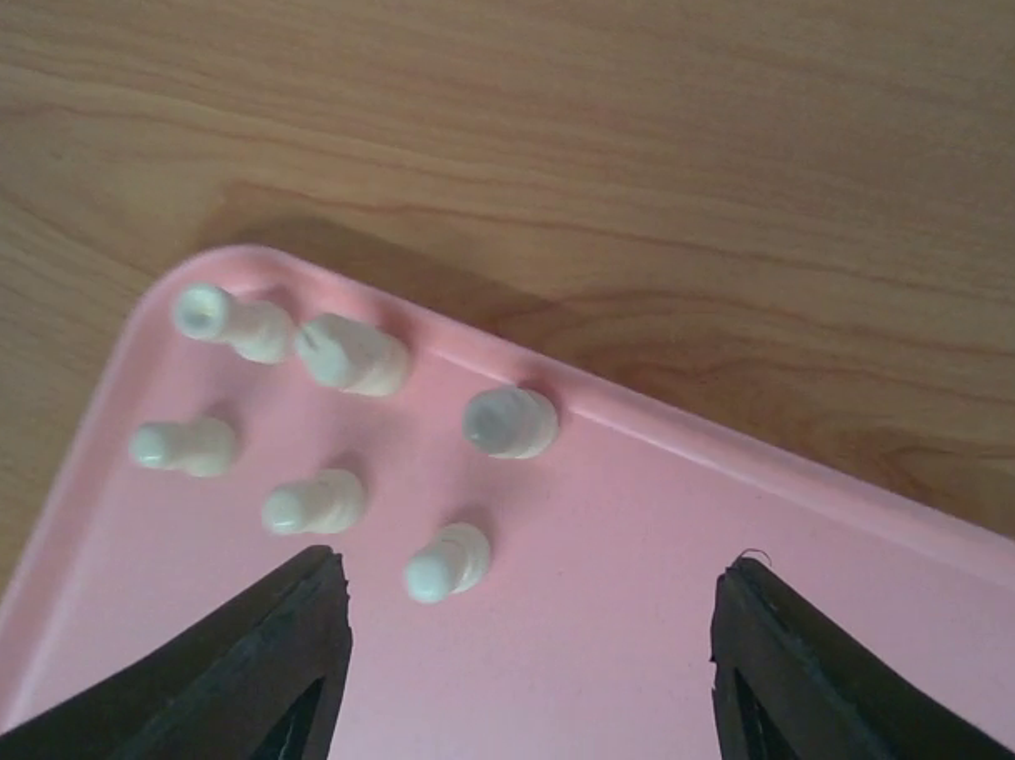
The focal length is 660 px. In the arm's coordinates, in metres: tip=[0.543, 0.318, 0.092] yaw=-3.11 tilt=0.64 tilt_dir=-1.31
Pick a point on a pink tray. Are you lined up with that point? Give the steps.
Pink tray: pixel (574, 655)
Where the gripper would land if lowered straight down: (582, 543)
Error right in the image ~ -0.003 m
Error up in the image ~ -0.026 m
Image right, in the arm's axes = (cos(yaw), sin(yaw)) = (cos(-3.11), sin(-3.11)) = (-1.000, -0.032)
Image up, in the arm's axes = (-sin(yaw), cos(yaw)) = (0.032, -1.000)
Move = error right * image right + error up * image up = -0.003 * (-1.000, -0.032) + (-0.026) * (0.032, -1.000) = (0.002, 0.026) m
Target = tip + move = (0.543, 0.318) + (0.002, 0.026) = (0.545, 0.344) m
Length of the move = sqrt(0.002**2 + 0.026**2) = 0.026 m
Lined up (within 0.02 m)? 0.026 >= 0.02, so no
